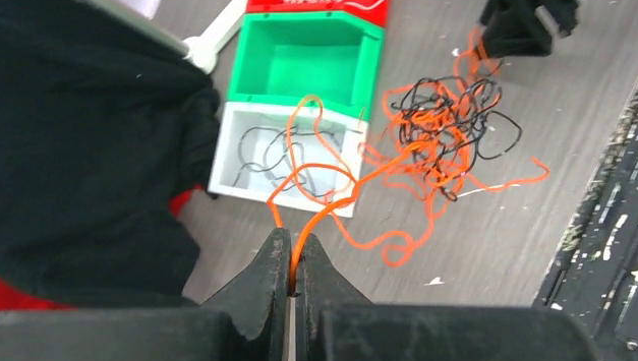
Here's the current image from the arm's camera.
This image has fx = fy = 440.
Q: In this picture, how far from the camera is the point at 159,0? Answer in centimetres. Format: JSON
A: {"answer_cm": 75.2}
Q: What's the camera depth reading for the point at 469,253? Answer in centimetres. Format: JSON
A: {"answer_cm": 51.5}
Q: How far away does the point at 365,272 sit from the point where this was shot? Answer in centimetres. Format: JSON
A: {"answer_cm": 55.5}
